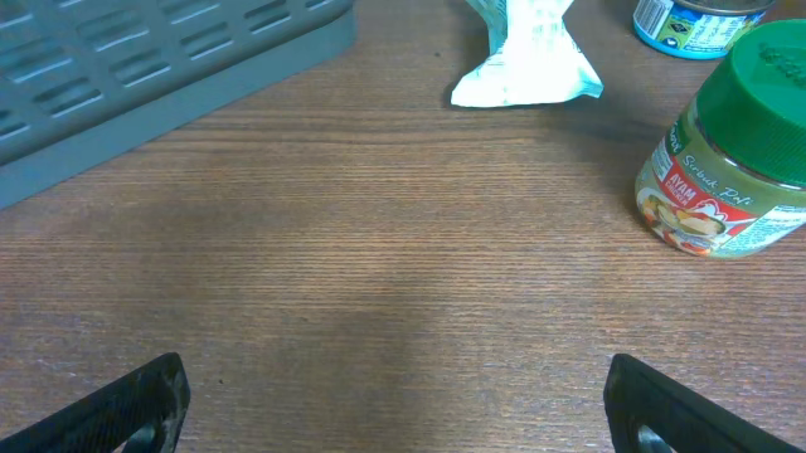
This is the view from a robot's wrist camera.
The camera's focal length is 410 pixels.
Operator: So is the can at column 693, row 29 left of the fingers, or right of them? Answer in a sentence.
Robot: To reach the can at column 693, row 29, the hand has to go right.
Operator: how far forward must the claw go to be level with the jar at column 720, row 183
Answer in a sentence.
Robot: Looking down the gripper's axis, the fingertips are behind the jar at column 720, row 183 by 8.4 centimeters.
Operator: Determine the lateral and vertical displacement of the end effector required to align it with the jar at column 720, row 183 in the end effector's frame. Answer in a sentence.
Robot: The lateral and vertical move bringing the gripper in line with the jar at column 720, row 183 is 12.8 centimeters to the right and 1.9 centimeters up.
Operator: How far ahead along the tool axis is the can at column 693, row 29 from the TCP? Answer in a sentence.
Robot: The can at column 693, row 29 lies ahead of the gripper tips, along the gripper axis, by 21.6 centimeters.
